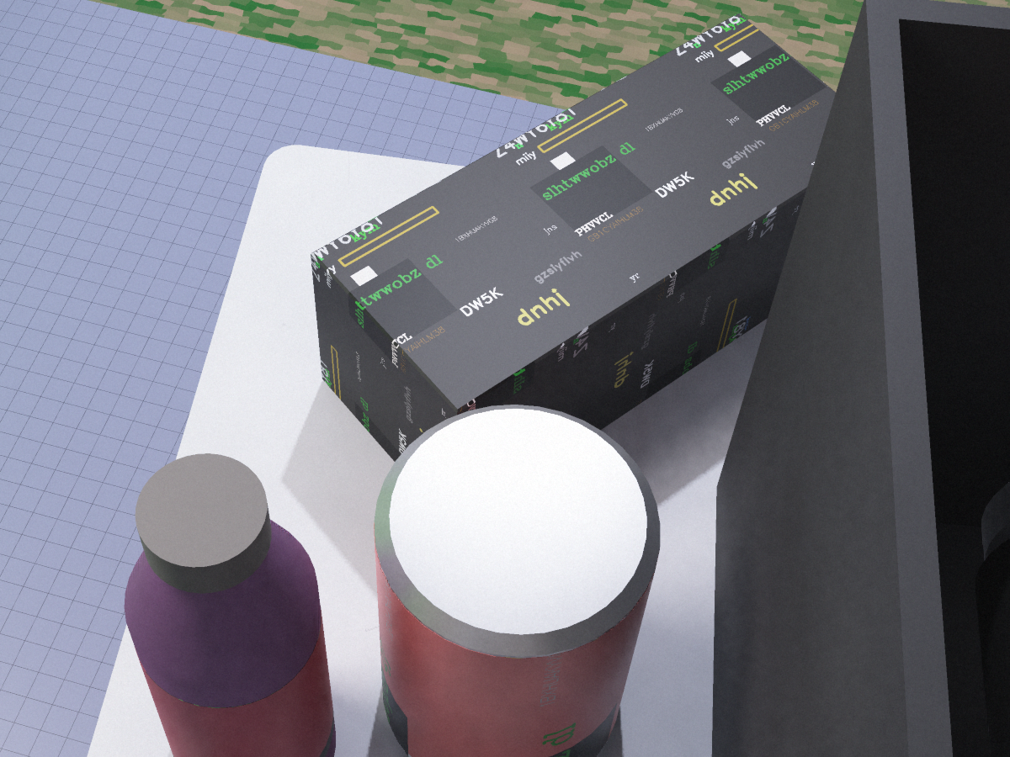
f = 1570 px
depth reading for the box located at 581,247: 50 cm.
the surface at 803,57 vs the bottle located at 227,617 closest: The bottle located at 227,617.
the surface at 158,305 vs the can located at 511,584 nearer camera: The can located at 511,584.
